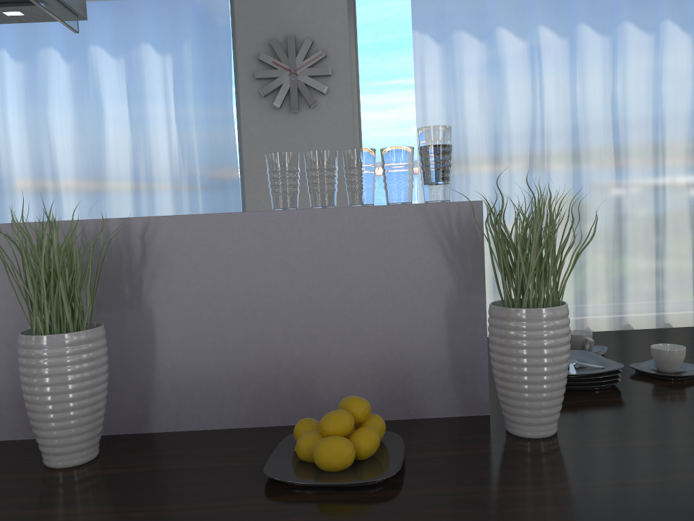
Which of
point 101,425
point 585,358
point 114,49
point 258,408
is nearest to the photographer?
point 101,425

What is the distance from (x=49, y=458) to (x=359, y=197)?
76 cm

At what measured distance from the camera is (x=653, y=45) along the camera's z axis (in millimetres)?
4092

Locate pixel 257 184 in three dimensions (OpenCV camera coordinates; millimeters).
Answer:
(-603, -516, 4068)

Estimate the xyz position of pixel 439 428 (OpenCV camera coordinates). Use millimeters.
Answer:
(183, 332, 1189)

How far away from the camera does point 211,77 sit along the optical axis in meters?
4.06

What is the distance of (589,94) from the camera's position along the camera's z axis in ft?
13.6

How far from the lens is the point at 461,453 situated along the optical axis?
3.47ft

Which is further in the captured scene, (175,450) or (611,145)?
(611,145)

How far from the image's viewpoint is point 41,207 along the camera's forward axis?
411 centimetres

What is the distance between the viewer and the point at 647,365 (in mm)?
1541

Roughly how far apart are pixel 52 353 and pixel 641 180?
410 cm

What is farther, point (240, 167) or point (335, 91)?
point (240, 167)

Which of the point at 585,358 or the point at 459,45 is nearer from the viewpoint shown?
the point at 585,358

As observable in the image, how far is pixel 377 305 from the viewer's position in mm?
1238

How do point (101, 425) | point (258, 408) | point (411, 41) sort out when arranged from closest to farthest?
1. point (101, 425)
2. point (258, 408)
3. point (411, 41)

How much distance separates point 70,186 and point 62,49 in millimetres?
914

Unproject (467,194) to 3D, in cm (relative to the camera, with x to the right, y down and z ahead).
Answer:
(84, -46, 419)

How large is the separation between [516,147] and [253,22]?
6.47ft

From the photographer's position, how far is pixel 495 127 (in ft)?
13.6

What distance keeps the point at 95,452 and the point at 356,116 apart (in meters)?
3.51

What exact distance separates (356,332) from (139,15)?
3.67m

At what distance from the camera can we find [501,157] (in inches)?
165
